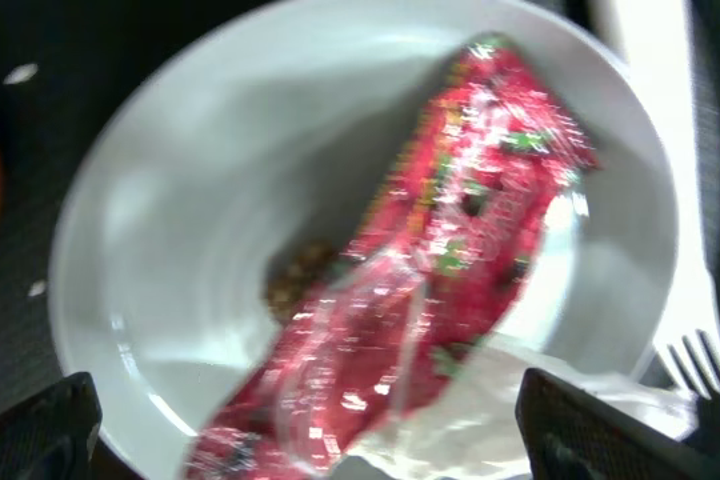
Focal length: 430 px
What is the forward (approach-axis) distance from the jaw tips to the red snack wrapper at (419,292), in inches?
About 1.2 inches
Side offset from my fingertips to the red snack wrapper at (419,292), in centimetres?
Right 3.0 centimetres
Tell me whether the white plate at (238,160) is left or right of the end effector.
Left
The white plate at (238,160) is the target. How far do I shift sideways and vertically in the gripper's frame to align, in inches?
Left 0.8 inches / up 1.5 inches
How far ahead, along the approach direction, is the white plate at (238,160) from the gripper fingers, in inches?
About 2.0 inches
